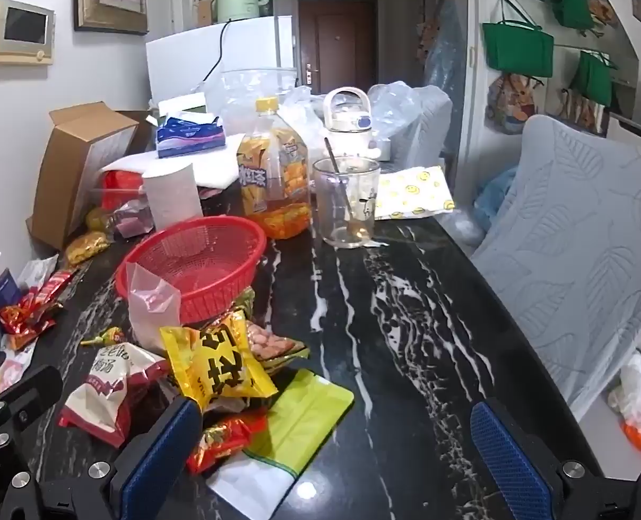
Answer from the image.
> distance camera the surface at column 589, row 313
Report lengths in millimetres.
384 mm.
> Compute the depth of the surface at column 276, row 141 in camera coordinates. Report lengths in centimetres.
39.8 cm.
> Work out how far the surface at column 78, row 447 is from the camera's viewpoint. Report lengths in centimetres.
19.9 cm.
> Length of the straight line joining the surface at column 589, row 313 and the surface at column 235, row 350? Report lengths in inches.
20.2 in.
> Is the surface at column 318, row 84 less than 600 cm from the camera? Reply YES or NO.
YES.
